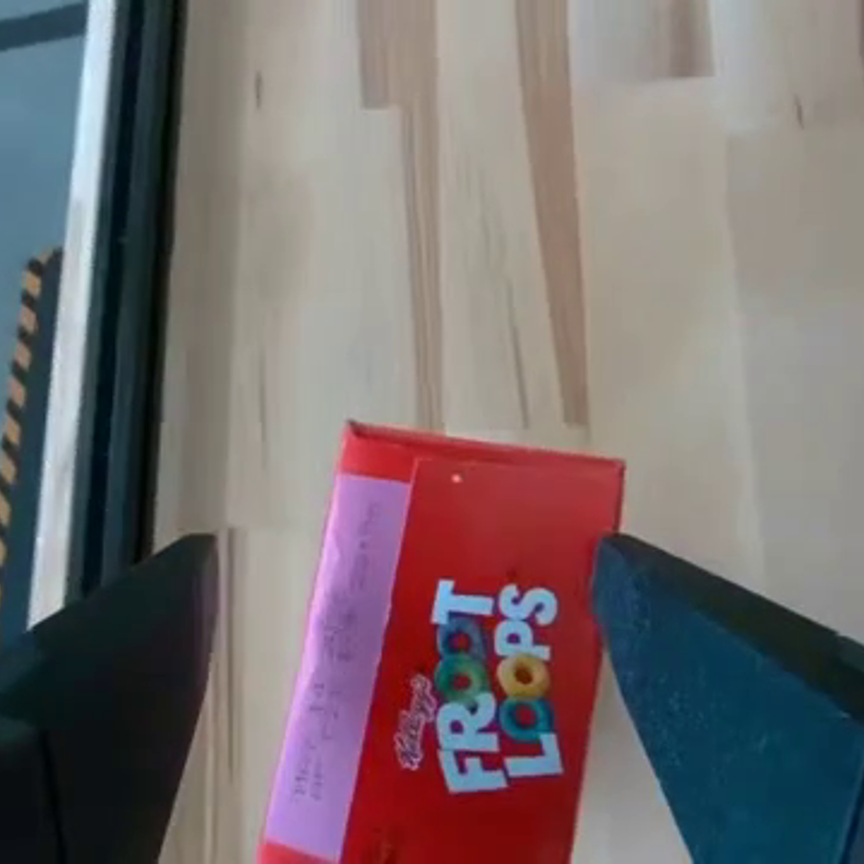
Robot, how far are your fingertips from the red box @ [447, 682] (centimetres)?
1.6 cm
